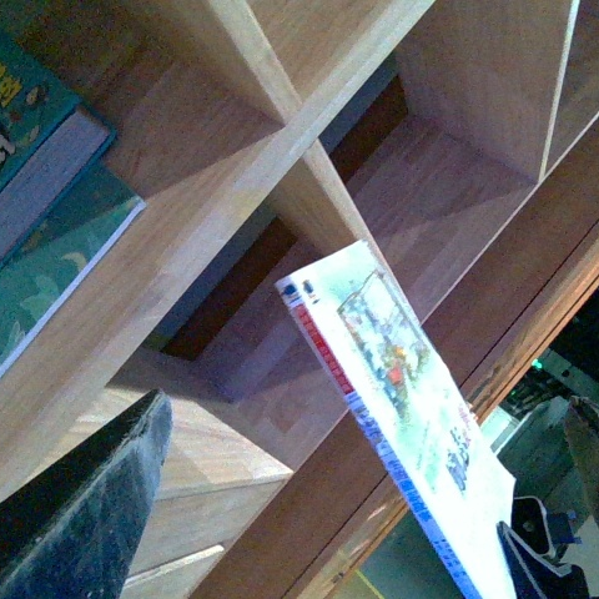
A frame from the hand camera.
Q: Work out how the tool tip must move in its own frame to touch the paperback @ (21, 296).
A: Left by 20.6 centimetres, down by 8.7 centimetres, forward by 20.7 centimetres.
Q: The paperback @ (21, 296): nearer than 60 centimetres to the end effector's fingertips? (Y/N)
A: Y.
